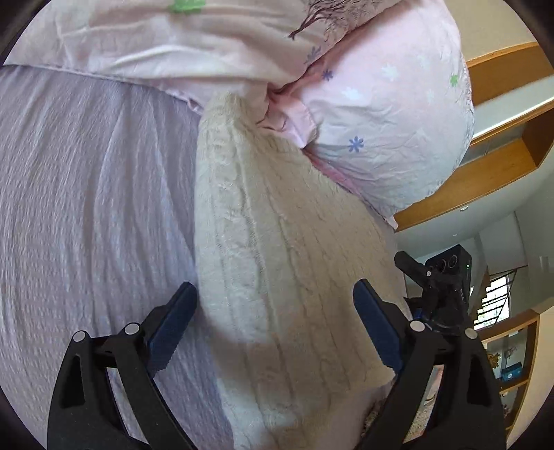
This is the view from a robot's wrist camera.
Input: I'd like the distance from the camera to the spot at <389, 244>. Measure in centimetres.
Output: ~45.8 centimetres
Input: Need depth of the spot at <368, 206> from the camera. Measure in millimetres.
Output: ~422 millimetres
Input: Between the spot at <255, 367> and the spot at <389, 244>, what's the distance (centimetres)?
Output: ~47.4 centimetres
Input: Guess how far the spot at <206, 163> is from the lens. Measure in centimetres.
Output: ~12.0 centimetres
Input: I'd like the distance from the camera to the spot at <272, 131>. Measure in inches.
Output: ~7.9 inches
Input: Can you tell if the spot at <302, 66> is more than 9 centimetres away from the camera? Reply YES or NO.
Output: YES
